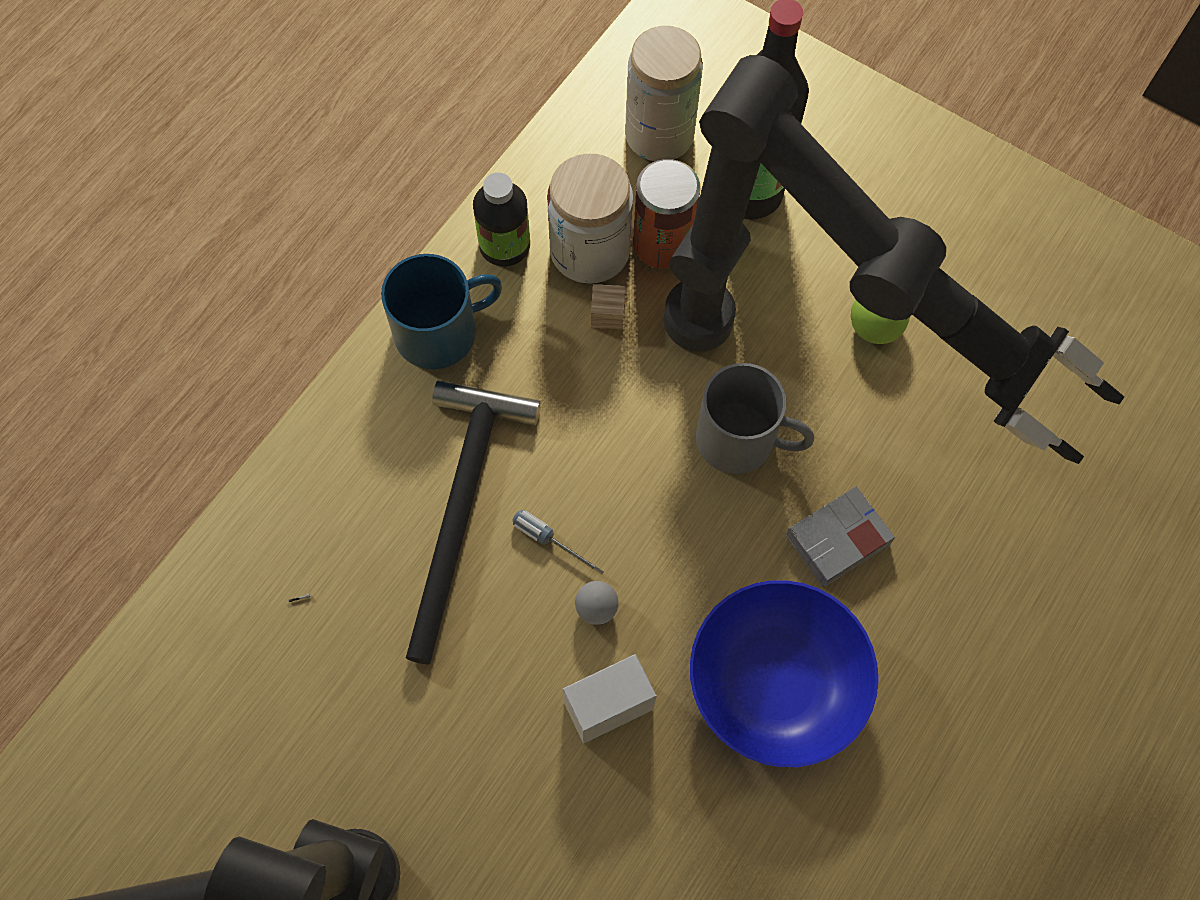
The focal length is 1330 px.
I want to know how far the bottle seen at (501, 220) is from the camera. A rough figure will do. 1.4 metres
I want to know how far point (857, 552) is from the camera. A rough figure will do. 1.3 metres
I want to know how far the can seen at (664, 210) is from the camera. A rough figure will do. 1.4 metres
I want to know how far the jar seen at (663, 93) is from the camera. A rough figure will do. 1.4 metres
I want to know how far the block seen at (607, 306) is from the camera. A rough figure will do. 1.4 metres
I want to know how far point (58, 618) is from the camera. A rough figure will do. 2.0 metres
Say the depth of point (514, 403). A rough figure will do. 1.4 metres
